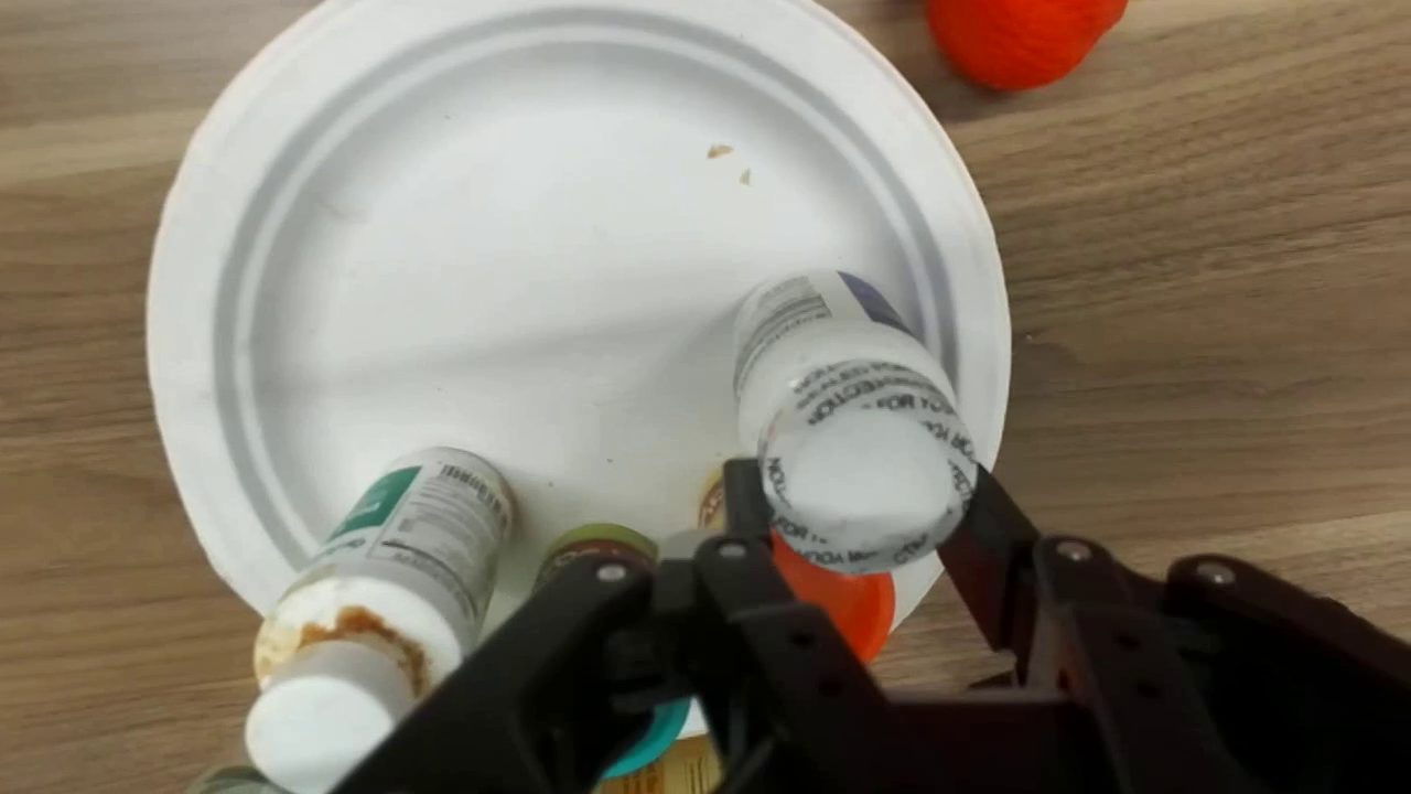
Prompt: Suppose someone pokes the white plate at column 467, row 249 so it slides left in the picture; does it go away from the centre or toward the centre of the frame?
Response: away from the centre

Prompt: Which way should the white plate at column 467, row 249 be pushed to move it toward the middle of the photo, left or right?
Response: right

